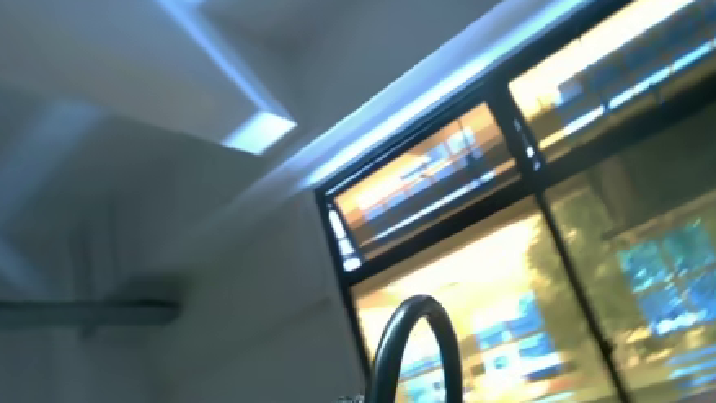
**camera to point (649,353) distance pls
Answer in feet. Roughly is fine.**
8 feet

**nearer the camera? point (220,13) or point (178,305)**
point (220,13)

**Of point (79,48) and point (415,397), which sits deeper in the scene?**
point (415,397)

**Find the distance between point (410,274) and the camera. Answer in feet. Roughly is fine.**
11 feet

